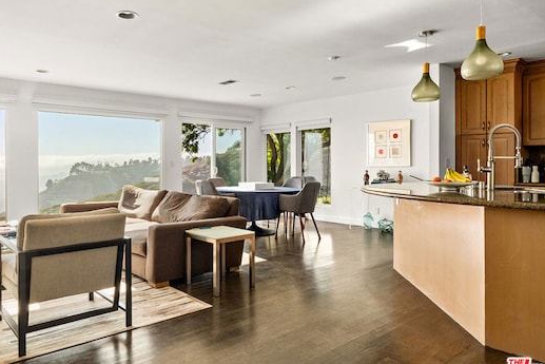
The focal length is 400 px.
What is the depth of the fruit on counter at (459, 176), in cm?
348.0
